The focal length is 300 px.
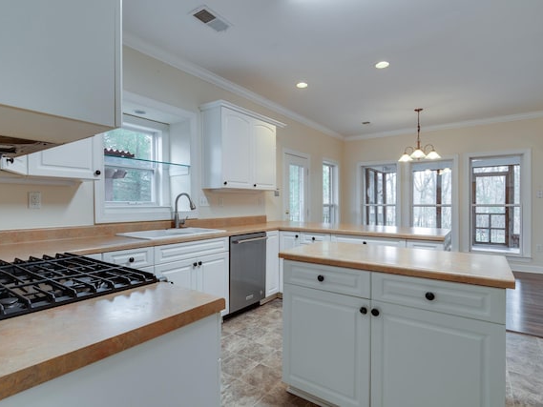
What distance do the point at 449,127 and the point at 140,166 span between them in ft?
17.9

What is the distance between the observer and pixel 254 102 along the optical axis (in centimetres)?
416

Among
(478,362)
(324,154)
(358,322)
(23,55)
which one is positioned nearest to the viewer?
(23,55)

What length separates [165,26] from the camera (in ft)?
8.13

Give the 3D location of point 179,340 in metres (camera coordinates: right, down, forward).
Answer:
(-0.24, 0.36, 0.79)

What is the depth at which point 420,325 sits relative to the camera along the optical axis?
145 centimetres

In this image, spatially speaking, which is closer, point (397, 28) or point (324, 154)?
point (397, 28)

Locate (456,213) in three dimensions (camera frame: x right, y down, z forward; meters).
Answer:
(3.38, 0.17, 5.66)

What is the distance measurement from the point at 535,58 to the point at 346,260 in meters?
3.32

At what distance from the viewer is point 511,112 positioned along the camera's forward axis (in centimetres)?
508

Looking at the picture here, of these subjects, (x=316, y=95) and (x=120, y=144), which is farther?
(x=316, y=95)

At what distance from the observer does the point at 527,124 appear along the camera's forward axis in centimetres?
519

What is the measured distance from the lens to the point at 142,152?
3053mm

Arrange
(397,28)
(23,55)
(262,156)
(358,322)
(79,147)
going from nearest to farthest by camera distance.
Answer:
(23,55)
(358,322)
(79,147)
(397,28)
(262,156)

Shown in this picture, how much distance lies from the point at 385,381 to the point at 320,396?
1.27 feet

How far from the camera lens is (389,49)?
2944 millimetres

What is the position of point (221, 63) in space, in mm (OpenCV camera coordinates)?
(-522, -1469, 3164)

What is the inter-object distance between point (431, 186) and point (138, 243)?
222 inches

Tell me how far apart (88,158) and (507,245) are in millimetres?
6453

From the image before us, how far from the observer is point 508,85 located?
12.8 ft

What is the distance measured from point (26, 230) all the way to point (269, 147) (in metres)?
2.64

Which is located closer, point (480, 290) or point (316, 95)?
point (480, 290)

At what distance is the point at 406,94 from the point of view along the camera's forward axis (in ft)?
13.7
